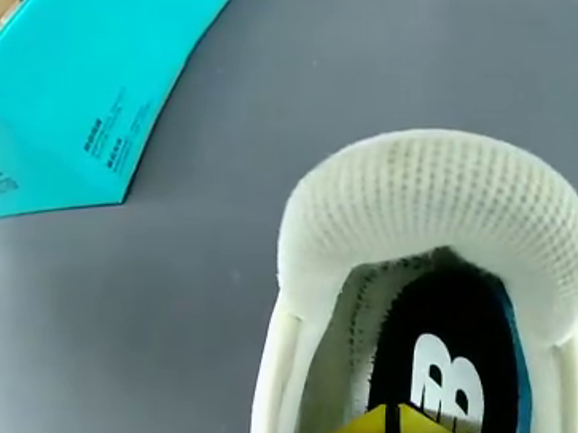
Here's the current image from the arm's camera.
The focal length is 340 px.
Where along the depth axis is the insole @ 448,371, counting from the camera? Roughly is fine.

Approximately 8 cm.

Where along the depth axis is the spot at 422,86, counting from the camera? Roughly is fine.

Approximately 18 cm.

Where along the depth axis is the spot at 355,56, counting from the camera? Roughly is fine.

Approximately 20 cm.

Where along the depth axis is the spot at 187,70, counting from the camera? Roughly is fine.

Approximately 24 cm.

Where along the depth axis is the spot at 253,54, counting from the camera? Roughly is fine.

Approximately 23 cm.

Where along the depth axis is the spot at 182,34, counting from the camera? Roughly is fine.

Approximately 23 cm.

